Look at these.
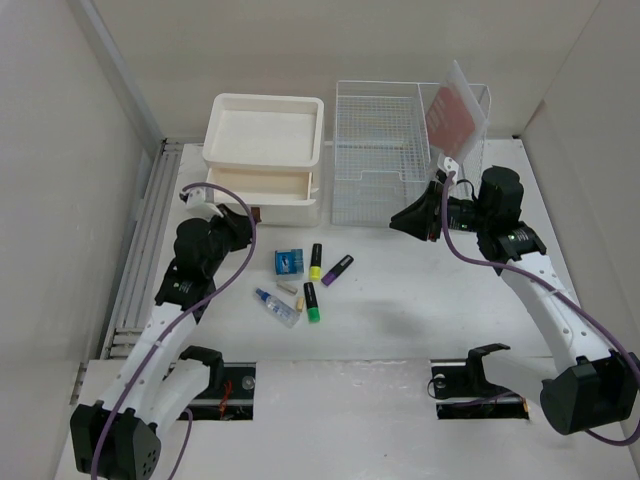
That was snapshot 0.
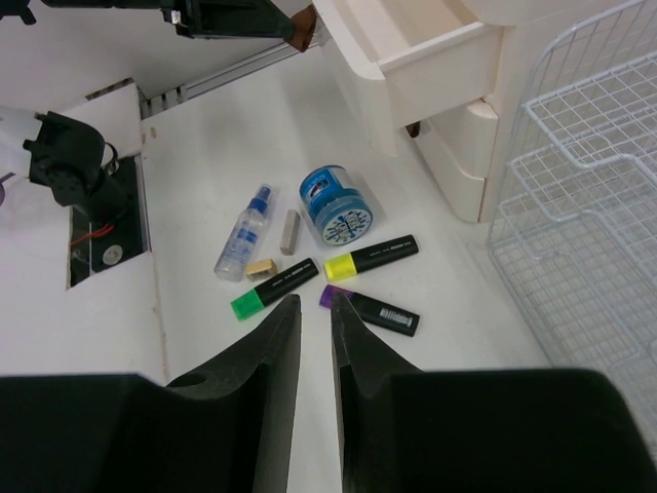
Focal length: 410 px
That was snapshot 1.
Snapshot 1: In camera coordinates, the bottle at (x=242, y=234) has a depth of 49 cm.
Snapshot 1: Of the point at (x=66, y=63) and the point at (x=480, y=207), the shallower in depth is the point at (x=480, y=207).
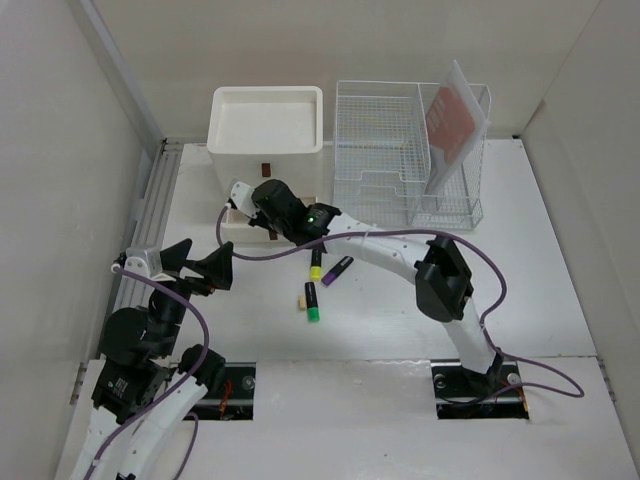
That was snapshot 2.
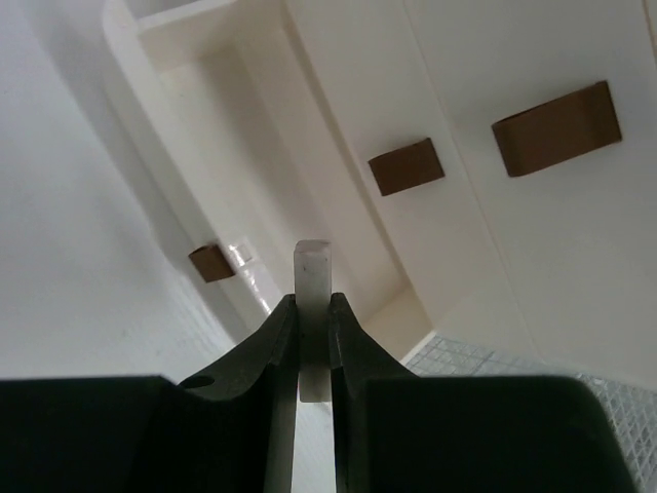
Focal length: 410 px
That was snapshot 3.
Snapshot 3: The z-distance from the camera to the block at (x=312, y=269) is 14 cm.
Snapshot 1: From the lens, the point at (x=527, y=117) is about 28 cm away.
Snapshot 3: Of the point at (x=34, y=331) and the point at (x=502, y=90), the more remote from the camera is the point at (x=34, y=331).
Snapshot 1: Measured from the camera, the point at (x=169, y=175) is 61 cm away.
